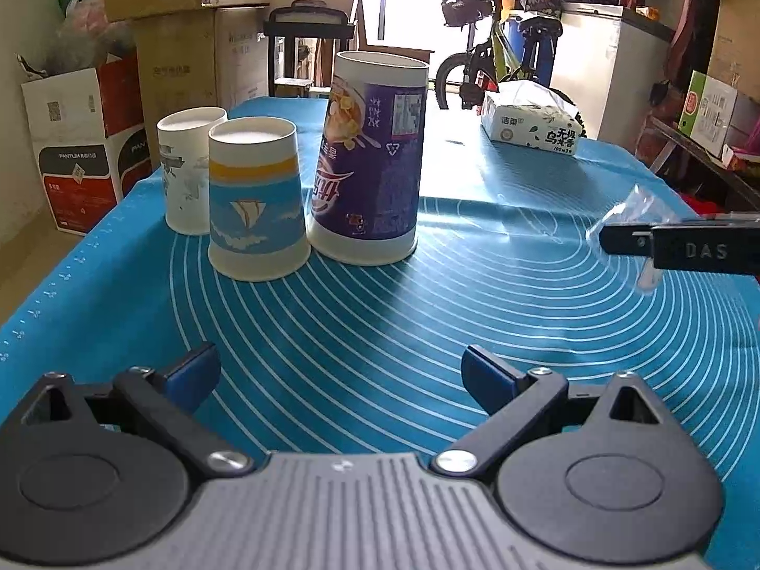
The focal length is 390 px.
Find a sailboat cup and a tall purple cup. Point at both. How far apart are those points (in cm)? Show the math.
Sailboat cup: pixel (257, 198), depth ≈ 20.5 cm
Tall purple cup: pixel (370, 159), depth ≈ 21.2 cm
Gap in the image plane ≈ 6.5 cm
Depth gap = 21.2 - 20.5 = 0.7 cm
Total distance = sqrt(gap in the image plane^2 + depth gap^2) = sqrt(6.5^2 + 0.7^2) = 6.5 cm
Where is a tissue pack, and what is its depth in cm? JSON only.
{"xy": [532, 119], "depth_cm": 44.3}
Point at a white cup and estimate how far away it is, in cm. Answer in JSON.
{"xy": [186, 169], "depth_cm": 23.9}
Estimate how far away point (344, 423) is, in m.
0.157
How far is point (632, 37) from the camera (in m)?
0.940
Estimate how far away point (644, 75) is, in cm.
99.7
